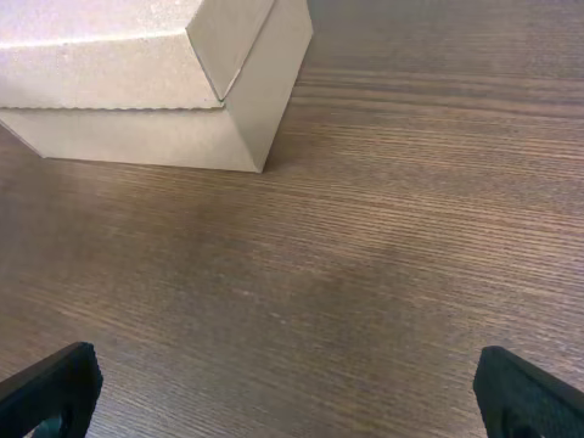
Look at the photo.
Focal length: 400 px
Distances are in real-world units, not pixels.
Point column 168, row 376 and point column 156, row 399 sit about 12 millimetres from each other.
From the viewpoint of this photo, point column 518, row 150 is 209 millimetres away.
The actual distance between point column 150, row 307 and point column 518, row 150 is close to 217 millimetres.
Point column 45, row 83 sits 213 millimetres from the camera.
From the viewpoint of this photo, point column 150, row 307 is 219 millimetres away.
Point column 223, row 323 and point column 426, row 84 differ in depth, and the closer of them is point column 223, row 323.
